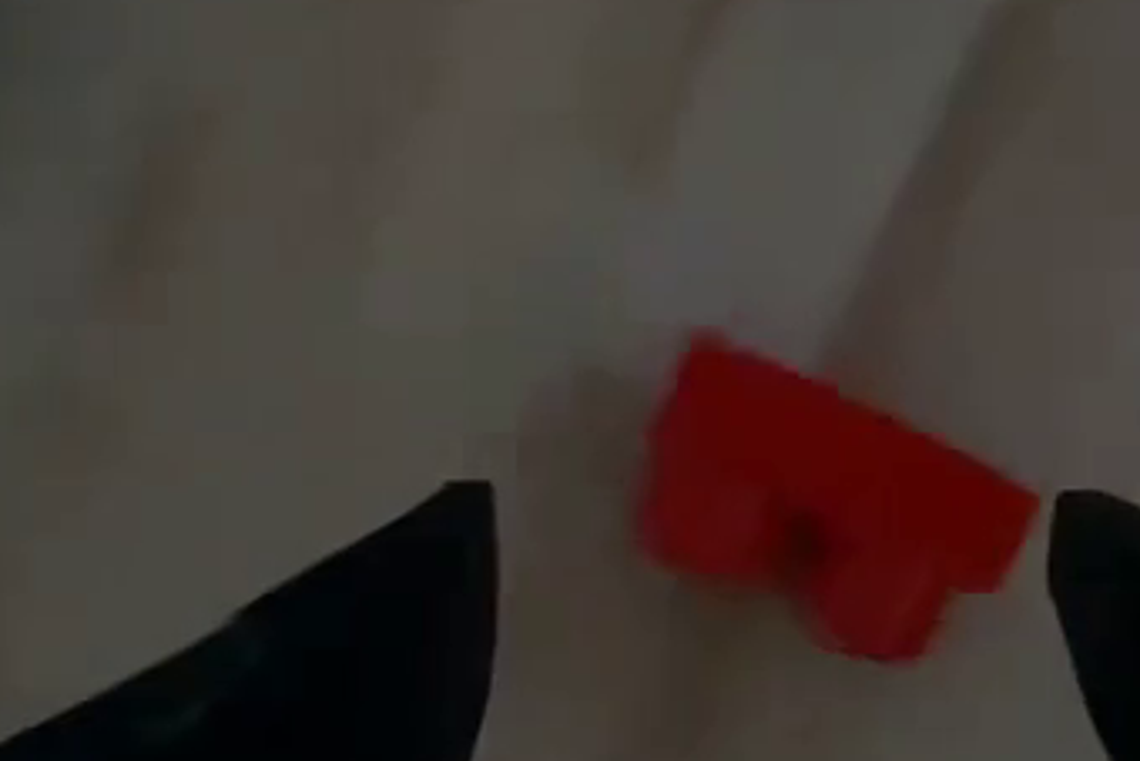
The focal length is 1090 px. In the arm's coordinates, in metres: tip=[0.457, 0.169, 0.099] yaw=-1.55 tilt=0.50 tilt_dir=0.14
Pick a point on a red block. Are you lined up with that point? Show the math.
Red block: at (816, 504)
Going straight down, the gripper lands at: (771, 515)
Offset right in the image ≈ 0.007 m
Offset up in the image ≈ 0.002 m
Image right, in the arm's axes = (cos(yaw), sin(yaw)) = (cos(-1.55), sin(-1.55)) = (0.021, -1.000)
Image up, in the arm's axes = (-sin(yaw), cos(yaw)) = (1.000, 0.021)
Move = offset right × image right + offset up × image up = 0.007 × (0.021, -1.000) + 0.002 × (1.000, 0.021) = (0.002, -0.007) m
New position = tip + move = (0.457, 0.169) + (0.002, -0.007) = (0.459, 0.162) m
Distance to move = √(0.002² + (-0.007)²) = 0.007 m
Lined up (within 0.02 m)? 0.007 < 0.02, so yes
